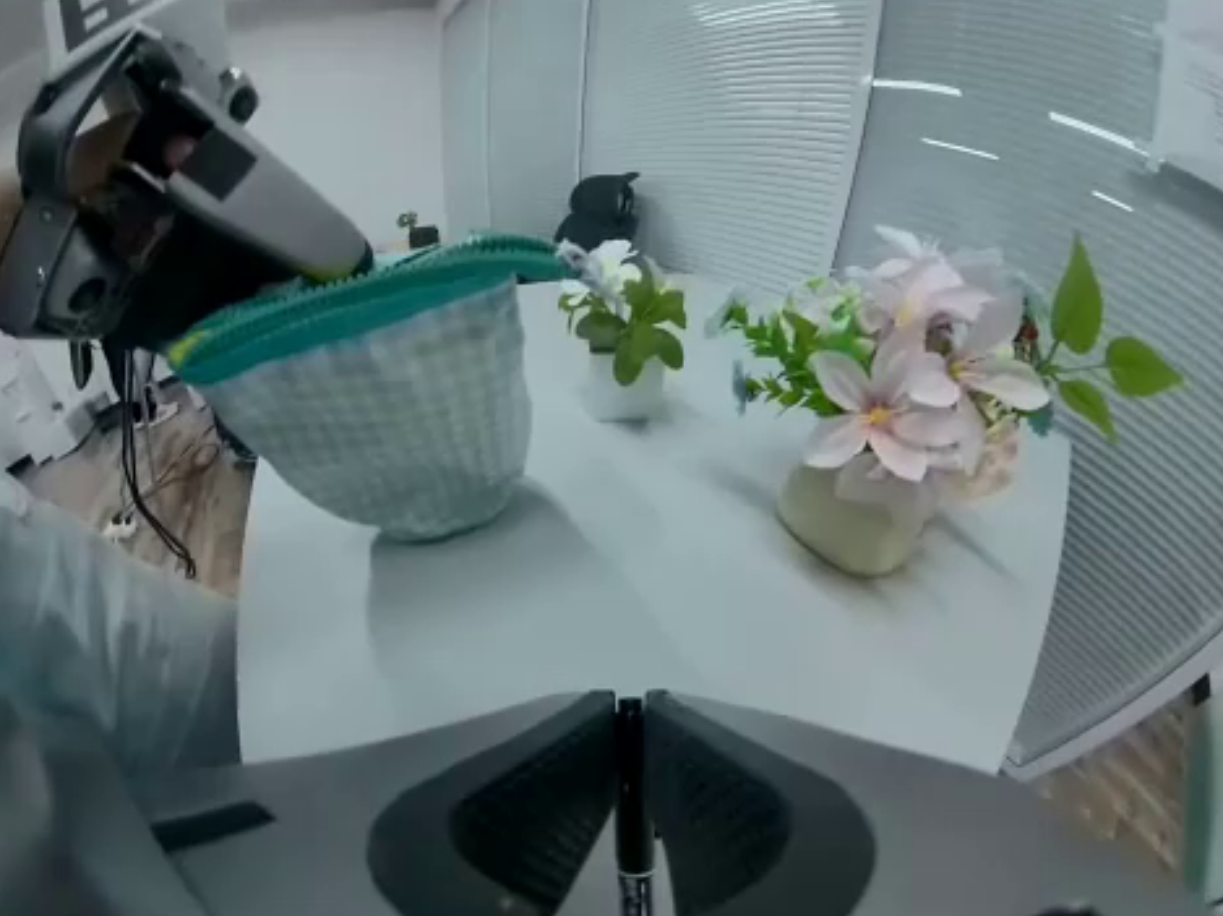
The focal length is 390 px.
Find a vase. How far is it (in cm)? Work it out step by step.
Pixel: (611, 403)
Endpoints: (585, 387), (663, 387)
Apparent span = 663 - 585 = 78 px
Physical span ≈ 6.9 cm
Distance from the camera = focal length * physical span / apparent span = 390 * 6.9 / 78 = 34.5 cm
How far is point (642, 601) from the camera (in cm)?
21.4
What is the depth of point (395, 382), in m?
0.131
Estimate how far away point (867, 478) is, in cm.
17.1
